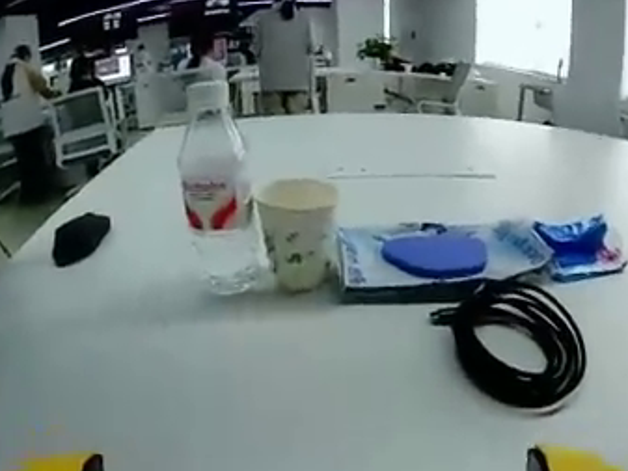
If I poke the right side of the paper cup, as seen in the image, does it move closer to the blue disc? no
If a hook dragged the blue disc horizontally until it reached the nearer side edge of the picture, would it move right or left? right
